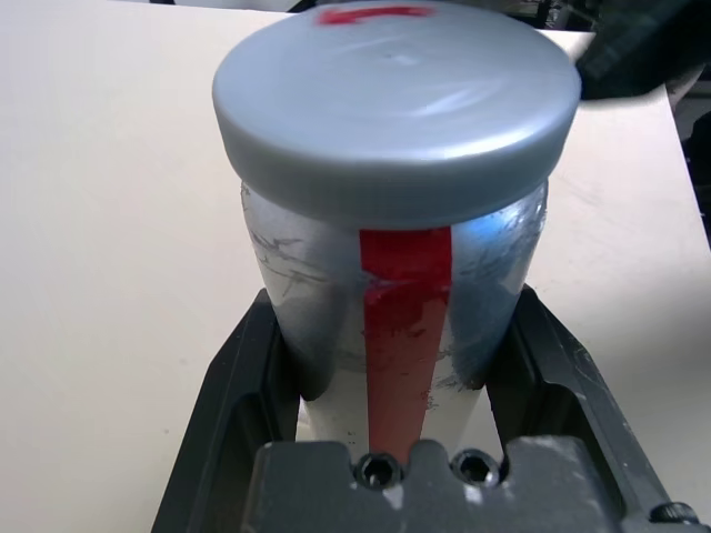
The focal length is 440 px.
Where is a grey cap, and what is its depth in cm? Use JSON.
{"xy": [379, 116], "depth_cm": 6.3}
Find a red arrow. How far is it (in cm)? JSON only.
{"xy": [334, 19], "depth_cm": 8.5}
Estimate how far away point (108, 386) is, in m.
0.23
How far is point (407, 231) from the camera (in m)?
0.07
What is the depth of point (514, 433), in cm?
9.8
